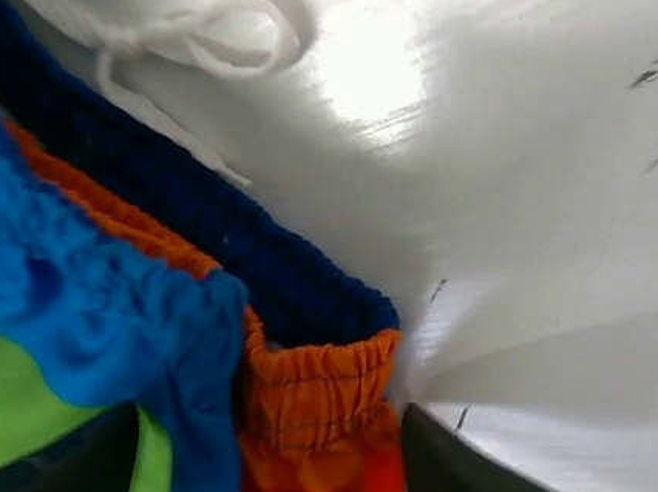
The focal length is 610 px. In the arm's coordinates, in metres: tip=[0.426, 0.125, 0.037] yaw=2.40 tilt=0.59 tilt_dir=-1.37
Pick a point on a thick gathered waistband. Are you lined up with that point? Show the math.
Thick gathered waistband: at (317, 378)
Where the gripper would land: (268, 414)
Offset right in the picture ≈ 0.017 m
Offset up in the picture ≈ 0.021 m
Picture right, in the arm's axes = (cos(yaw), sin(yaw)) = (cos(2.40), sin(2.40)) = (-0.737, 0.675)
Picture up, in the arm's axes = (-sin(yaw), cos(yaw)) = (-0.675, -0.737)
Move = offset right * picture right + offset up * picture up = 0.017 * (-0.737, 0.675) + 0.021 * (-0.675, -0.737) = (-0.027, -0.004) m
New position = tip + move = (0.426, 0.125) + (-0.027, -0.004) = (0.399, 0.121) m
Distance to move = sqrt((-0.027)^2 + (-0.004)^2) = 0.027 m
Lined up (within 0.02 m)? 0.027 >= 0.02, so no
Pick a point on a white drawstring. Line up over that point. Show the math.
White drawstring: at (203, 34)
Where the gripper would land: (268, 414)
Offset right in the picture ≈ -0.025 m
Offset up in the picture ≈ 0.082 m
Picture right, in the arm's axes = (cos(yaw), sin(yaw)) = (cos(2.40), sin(2.40)) = (-0.737, 0.675)
Picture up, in the arm's axes = (-sin(yaw), cos(yaw)) = (-0.675, -0.737)
Move = offset right * picture right + offset up * picture up = -0.025 * (-0.737, 0.675) + 0.082 * (-0.675, -0.737) = (-0.037, -0.077) m
New position = tip + move = (0.426, 0.125) + (-0.037, -0.077) = (0.389, 0.048) m
Distance to move = sqrt((-0.037)^2 + (-0.077)^2) = 0.085 m
Lined up before the move (within 0.02 m)? 0.085 >= 0.02, so no
